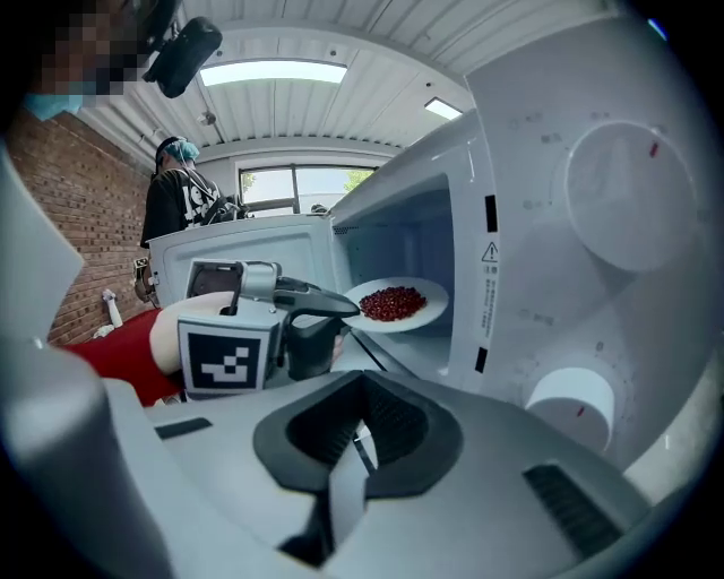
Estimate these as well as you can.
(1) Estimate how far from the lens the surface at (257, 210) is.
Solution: Approximately 212 cm.
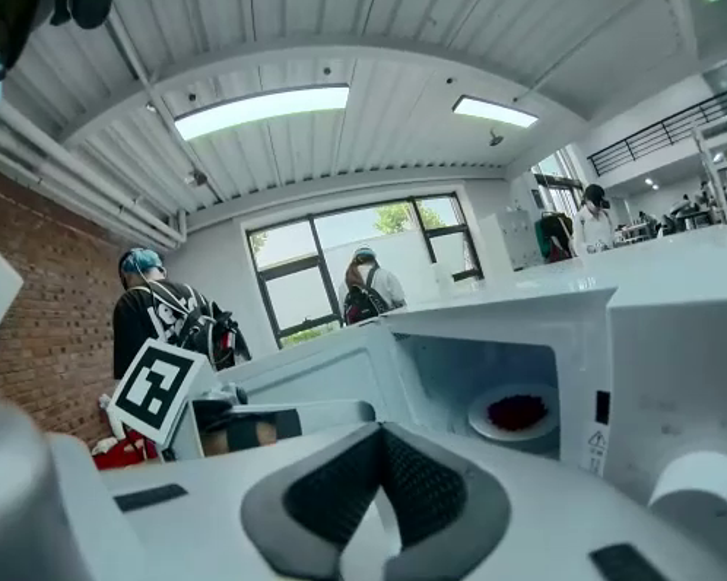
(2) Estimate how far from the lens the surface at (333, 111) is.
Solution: Approximately 157 cm.
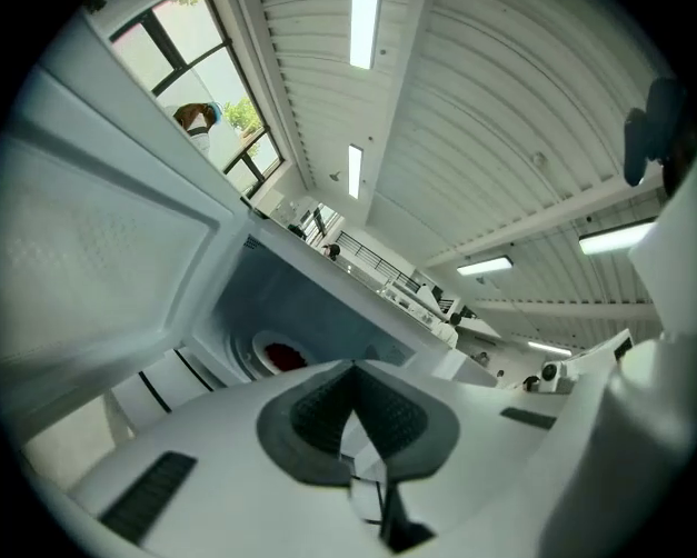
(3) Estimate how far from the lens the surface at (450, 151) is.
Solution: Approximately 120 cm.
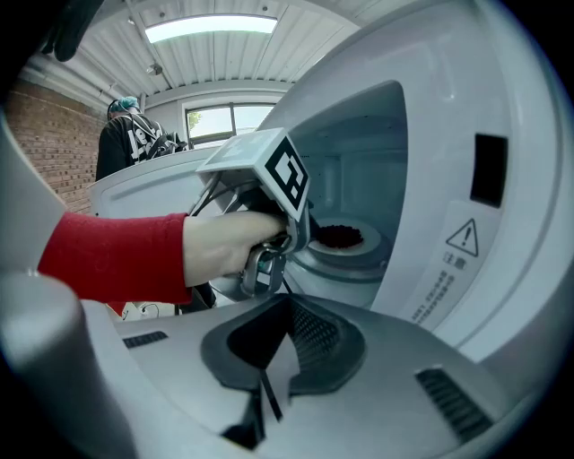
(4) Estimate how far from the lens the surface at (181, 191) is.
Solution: Approximately 19 cm.
